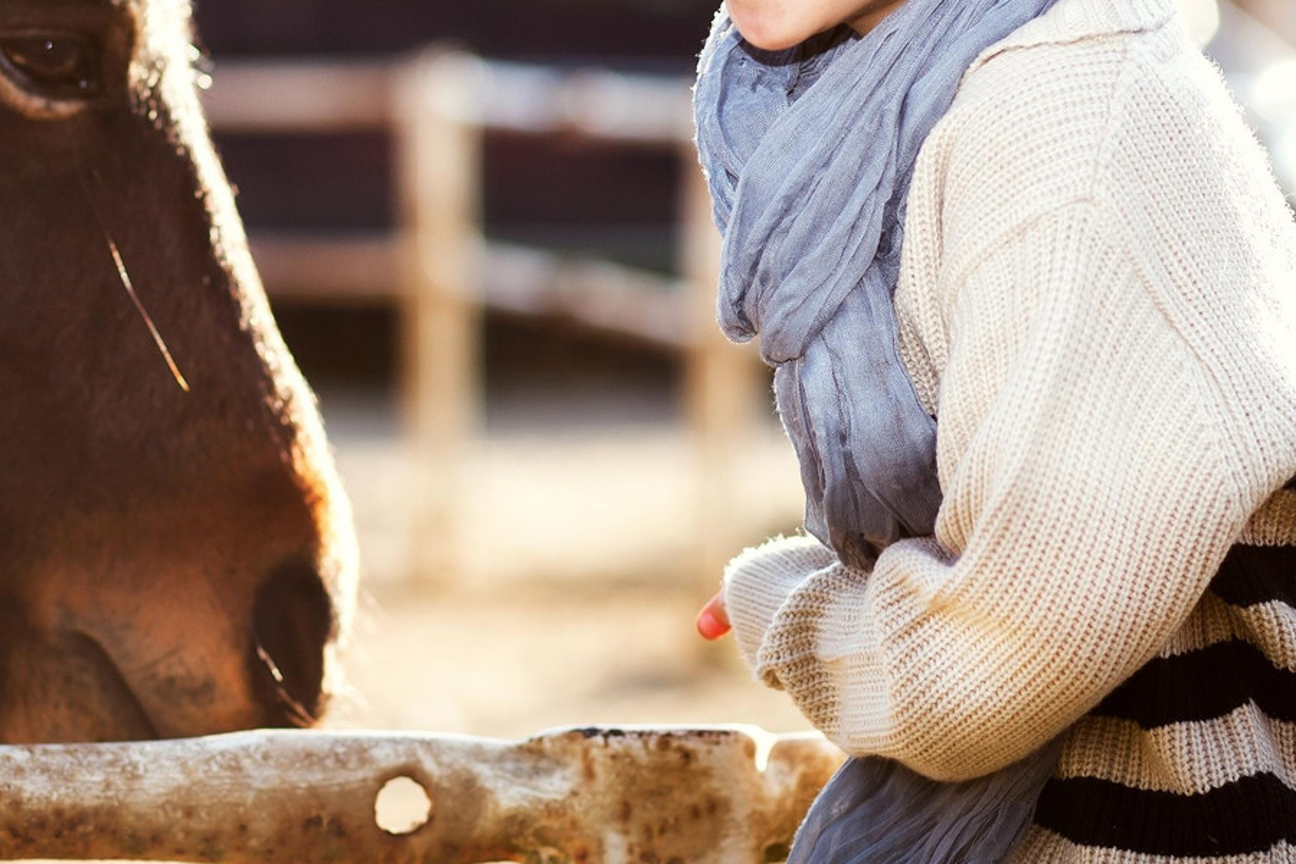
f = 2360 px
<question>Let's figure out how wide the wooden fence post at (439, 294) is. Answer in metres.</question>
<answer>0.151 metres</answer>
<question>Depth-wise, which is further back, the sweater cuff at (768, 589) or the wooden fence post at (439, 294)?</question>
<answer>the wooden fence post</answer>
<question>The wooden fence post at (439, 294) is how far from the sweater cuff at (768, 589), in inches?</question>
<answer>121.0 inches</answer>
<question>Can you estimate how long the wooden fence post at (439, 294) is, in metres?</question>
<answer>1.035 metres</answer>
